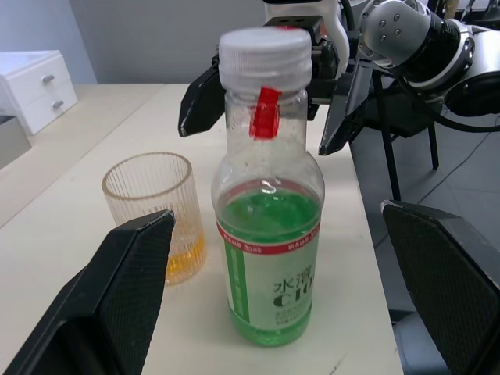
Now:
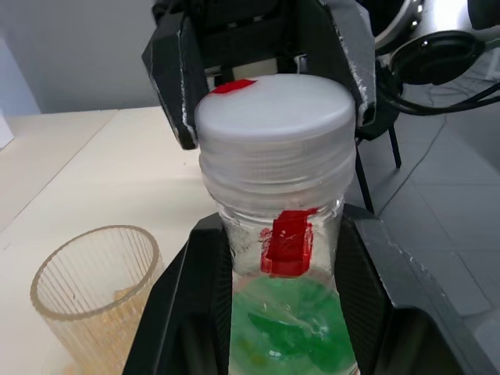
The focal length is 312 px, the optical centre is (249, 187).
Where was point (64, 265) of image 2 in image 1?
[121, 174]
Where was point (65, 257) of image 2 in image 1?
[122, 169]
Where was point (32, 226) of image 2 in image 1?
[90, 167]
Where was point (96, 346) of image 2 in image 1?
hidden
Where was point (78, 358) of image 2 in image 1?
hidden
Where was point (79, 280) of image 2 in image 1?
[131, 188]
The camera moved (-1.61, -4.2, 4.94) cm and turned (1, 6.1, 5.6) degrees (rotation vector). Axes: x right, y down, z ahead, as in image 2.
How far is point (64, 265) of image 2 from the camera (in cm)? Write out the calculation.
Same point in image 1: (121, 174)
Lens distortion: small
With the camera's turn undone = (121, 174) rotated by (-1, -6.1, -5.6) degrees = (80, 194)
Parallax in y = 194 - 265 = -71 px
Pixels from centre = 194 - 187 = 7 px
Depth = (focal length * move down - pixels from centre * move ahead) / parallax = (312 * (-4.2) - 7 * 4.94) / (-71) = (-1310.4 - 34.58) / (-71) = -1344.98 / (-71) = 18.9 cm
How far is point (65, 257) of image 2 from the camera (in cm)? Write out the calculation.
Same point in image 1: (122, 169)
Lens distortion: small
With the camera's turn undone = (122, 169) rotated by (-1, -6.1, -5.6) degrees = (81, 188)
Parallax in y = 188 - 257 = -69 px
Pixels from centre = 188 - 187 = 1 px
Depth = (focal length * move down - pixels from centre * move ahead) / parallax = (312 * (-4.2) - 1 * 4.94) / (-69) = (-1310.4 - 4.94) / (-69) = -1315.34 / (-69) = 19.1 cm
